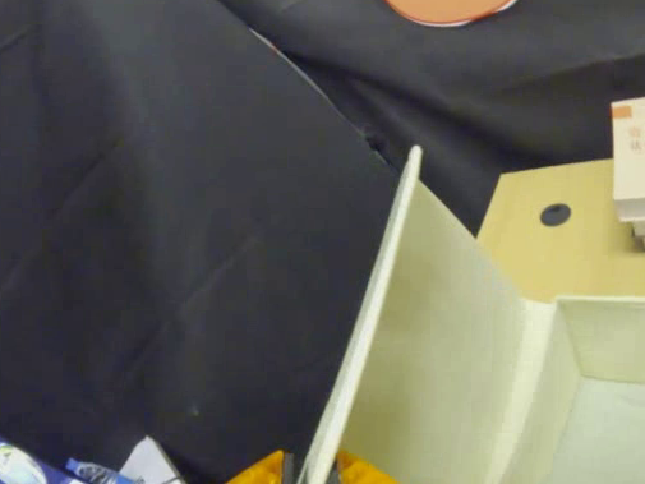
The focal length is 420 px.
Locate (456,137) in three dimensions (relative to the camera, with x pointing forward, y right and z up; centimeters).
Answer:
(88.0, 29.8, 27.5)

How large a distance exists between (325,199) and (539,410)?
0.714m

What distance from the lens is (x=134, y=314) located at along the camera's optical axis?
30.92 inches

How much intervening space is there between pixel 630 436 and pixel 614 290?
230 millimetres

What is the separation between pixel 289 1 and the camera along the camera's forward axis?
2.535ft

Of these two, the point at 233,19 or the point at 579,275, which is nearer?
the point at 579,275

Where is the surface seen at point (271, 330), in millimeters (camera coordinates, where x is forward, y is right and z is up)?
(900, -113, -222)

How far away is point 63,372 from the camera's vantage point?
0.720m

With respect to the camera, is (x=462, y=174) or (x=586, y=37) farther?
(x=462, y=174)

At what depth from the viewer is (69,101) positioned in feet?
2.281

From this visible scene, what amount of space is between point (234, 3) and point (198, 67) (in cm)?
23.8

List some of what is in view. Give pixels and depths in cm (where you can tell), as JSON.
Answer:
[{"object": "pale wooden worktop", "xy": [583, 256], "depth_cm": 53.6}, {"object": "storage box lid", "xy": [364, 332]}]

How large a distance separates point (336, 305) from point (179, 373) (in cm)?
39.8

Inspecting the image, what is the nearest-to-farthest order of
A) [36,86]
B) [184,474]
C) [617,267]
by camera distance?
1. [617,267]
2. [36,86]
3. [184,474]

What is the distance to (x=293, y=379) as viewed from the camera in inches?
36.39

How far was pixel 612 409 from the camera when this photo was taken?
33.0 cm

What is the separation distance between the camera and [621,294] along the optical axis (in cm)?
44.1

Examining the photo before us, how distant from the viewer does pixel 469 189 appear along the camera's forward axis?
3.212 feet
